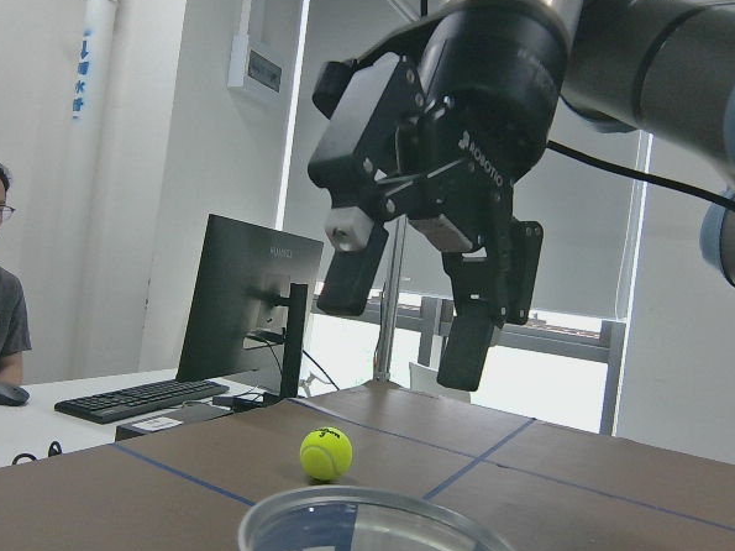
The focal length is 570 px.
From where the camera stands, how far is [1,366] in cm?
165.3

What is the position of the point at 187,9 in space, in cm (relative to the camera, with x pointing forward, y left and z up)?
(236.8, 75.1, 111.0)

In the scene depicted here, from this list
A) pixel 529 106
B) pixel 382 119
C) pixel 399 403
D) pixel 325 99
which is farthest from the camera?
pixel 399 403

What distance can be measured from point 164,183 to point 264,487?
6.231ft

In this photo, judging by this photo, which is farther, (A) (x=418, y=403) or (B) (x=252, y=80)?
(B) (x=252, y=80)

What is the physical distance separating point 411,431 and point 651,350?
1.64m

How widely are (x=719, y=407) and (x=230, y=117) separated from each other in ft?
7.79

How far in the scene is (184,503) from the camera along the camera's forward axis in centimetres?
63.3

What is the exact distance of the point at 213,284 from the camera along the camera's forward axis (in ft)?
3.52

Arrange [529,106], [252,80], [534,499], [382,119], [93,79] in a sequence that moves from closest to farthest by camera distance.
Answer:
1. [382,119]
2. [529,106]
3. [534,499]
4. [93,79]
5. [252,80]

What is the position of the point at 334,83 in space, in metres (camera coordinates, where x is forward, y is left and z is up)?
(0.308, 0.018, 0.104)

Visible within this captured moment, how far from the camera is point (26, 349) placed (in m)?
1.76

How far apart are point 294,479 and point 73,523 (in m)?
0.27

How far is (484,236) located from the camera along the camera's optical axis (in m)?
0.27

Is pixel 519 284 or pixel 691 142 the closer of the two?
pixel 519 284

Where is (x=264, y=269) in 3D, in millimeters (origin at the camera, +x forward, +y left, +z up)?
(1247, 224, 12)

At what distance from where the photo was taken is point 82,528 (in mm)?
549

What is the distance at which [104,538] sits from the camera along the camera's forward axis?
537 mm

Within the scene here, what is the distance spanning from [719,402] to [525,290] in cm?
233.0

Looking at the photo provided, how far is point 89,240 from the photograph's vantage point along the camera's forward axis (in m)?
2.47

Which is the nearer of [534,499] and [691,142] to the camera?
[691,142]

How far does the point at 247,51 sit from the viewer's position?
2.64 m

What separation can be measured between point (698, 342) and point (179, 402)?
1.94 metres
